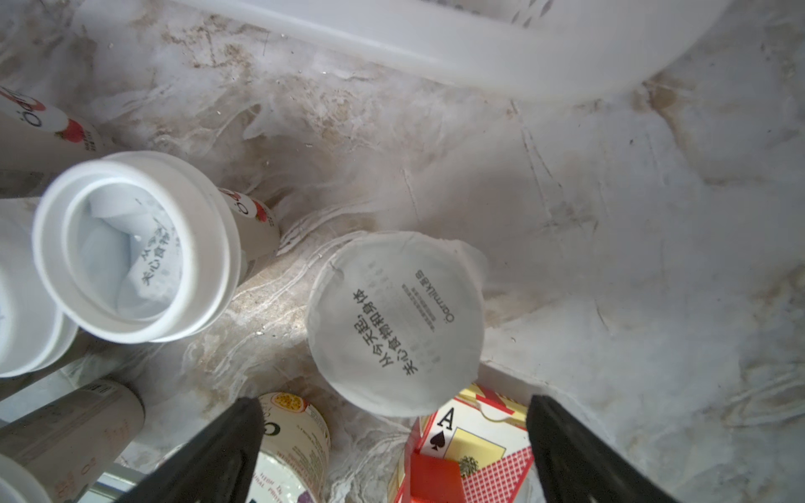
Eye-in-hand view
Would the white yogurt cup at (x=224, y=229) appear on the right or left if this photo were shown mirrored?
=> right
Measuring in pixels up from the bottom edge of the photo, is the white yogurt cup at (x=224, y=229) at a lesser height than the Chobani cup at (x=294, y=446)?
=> no
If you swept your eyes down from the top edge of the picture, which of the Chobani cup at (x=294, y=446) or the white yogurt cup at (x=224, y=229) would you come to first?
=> the white yogurt cup
